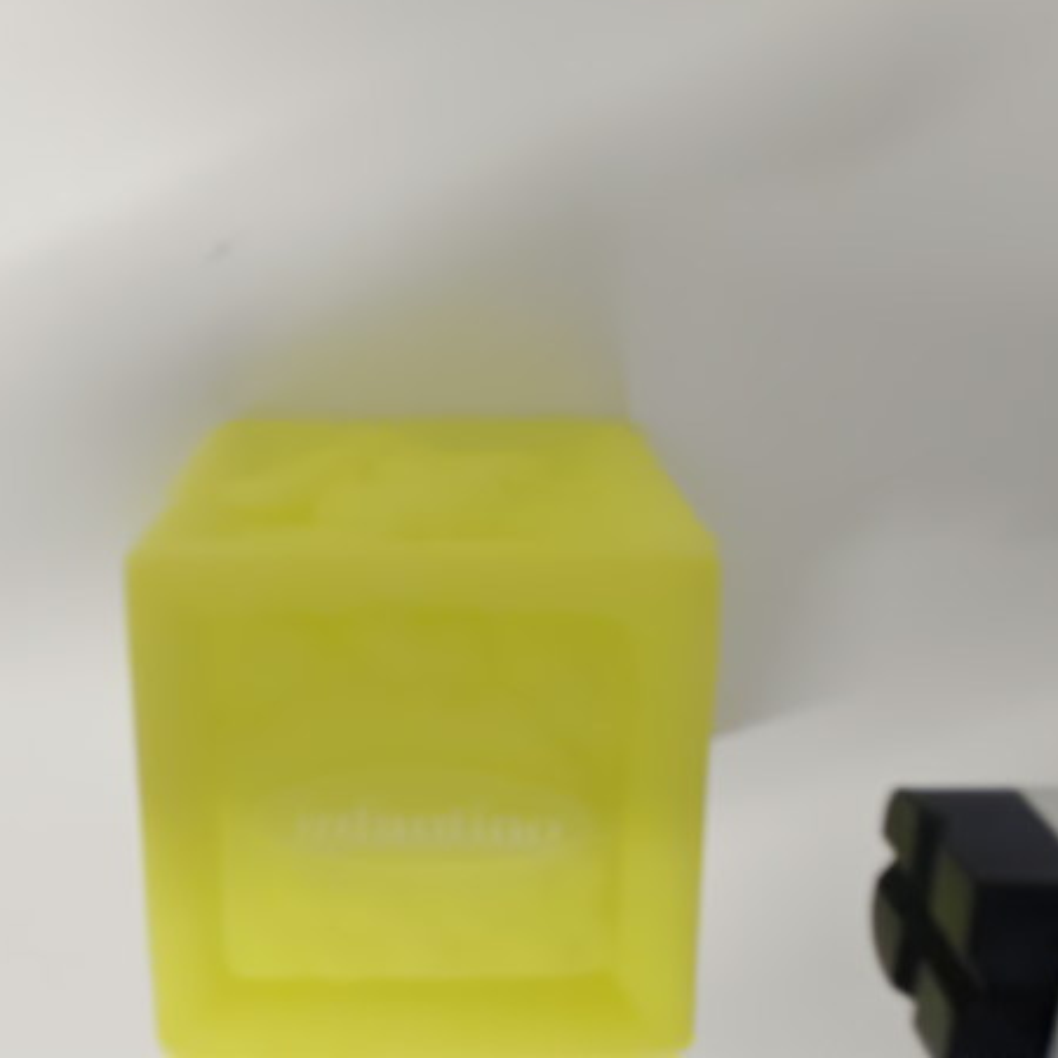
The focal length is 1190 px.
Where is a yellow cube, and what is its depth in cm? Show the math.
Pixel: (429, 635)
Edges: (139, 738), (706, 738)
Span in pixels = 706 - 139 = 567 px
True span ≈ 5.4 cm
Depth = focal length × true span / span in pixels = 1190 × 5.4 / 567 = 11.3 cm
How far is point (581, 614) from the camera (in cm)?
11.1
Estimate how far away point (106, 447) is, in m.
0.16
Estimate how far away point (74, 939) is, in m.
0.18
